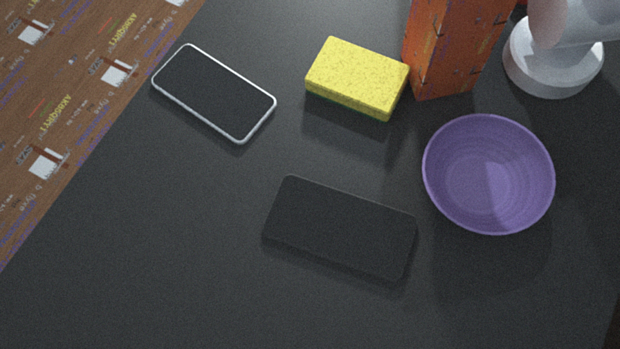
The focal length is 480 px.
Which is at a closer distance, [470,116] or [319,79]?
[470,116]

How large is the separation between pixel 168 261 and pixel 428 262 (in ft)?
0.932

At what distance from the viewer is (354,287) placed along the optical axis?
51.4cm

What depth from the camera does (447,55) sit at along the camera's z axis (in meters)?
0.507

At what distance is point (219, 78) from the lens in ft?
1.987

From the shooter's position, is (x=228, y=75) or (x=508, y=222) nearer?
(x=508, y=222)

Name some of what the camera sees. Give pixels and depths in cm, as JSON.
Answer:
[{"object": "bowl", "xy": [488, 174], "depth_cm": 54.9}, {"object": "phone", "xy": [214, 93], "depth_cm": 59.8}, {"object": "sponge", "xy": [357, 79], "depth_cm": 57.3}]

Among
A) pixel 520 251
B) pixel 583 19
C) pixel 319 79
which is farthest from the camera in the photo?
pixel 319 79

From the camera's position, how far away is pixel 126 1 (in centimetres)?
177.2

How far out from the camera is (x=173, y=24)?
172.4cm

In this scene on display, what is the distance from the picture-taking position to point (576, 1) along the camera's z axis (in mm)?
462

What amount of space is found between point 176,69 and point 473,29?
0.359m

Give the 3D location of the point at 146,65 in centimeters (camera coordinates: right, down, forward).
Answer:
(-56.5, -37.6, 166.6)

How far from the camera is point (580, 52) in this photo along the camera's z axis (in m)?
0.531

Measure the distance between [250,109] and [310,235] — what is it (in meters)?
0.173

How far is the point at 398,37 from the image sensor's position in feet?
2.053

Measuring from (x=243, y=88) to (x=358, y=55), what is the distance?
0.146m

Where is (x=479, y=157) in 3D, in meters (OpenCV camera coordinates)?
(0.195, -0.020, 0.556)
